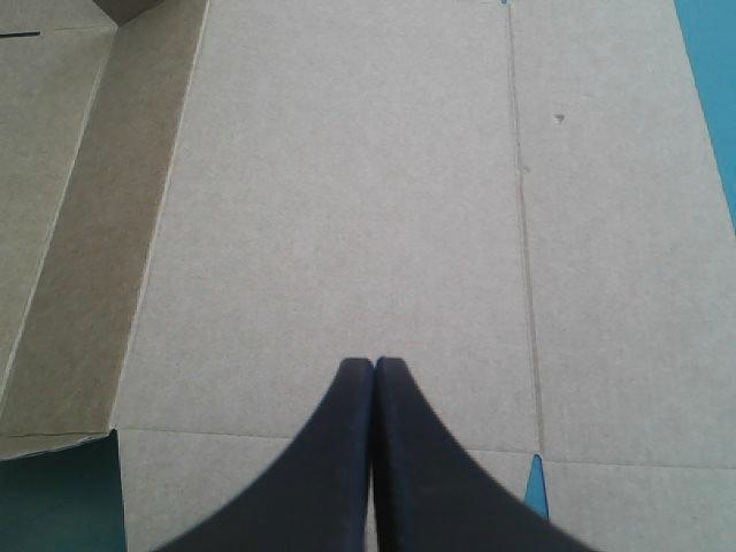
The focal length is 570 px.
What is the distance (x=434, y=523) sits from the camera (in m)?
0.06

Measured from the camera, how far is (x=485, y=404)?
0.858ft

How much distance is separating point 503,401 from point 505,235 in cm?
8.5

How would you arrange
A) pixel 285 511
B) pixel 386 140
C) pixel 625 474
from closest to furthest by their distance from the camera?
1. pixel 285 511
2. pixel 625 474
3. pixel 386 140

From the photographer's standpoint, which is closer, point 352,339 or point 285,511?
point 285,511

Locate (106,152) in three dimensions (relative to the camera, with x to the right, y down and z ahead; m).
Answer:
(-0.157, -0.058, 0.344)

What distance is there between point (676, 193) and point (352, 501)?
28.4 cm

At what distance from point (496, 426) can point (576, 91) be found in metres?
0.20

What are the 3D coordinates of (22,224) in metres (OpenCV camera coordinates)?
(-0.199, -0.014, 0.331)

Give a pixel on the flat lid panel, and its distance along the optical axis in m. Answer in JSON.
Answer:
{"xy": [344, 171], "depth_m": 0.324}

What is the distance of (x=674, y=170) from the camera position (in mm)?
301

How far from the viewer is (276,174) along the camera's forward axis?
1.078 feet

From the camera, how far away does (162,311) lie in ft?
0.98

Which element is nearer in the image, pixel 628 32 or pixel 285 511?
pixel 285 511

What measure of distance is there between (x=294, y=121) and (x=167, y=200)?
88mm

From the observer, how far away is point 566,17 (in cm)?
35.2

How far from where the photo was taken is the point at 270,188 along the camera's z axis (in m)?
0.33

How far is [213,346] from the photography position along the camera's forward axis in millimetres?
288
